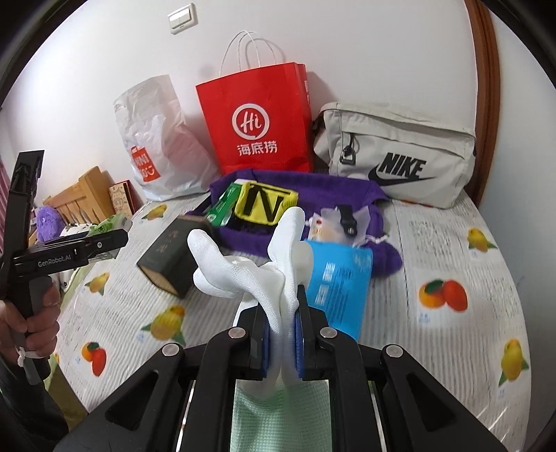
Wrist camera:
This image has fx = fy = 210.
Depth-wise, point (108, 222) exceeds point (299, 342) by 97mm.
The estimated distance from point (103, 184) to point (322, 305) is 1079mm.
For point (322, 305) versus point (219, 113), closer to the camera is point (322, 305).
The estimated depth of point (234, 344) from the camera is 71mm.
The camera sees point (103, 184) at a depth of 727mm.
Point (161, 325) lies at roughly 254mm from the camera.
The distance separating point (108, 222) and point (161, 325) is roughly 165mm.
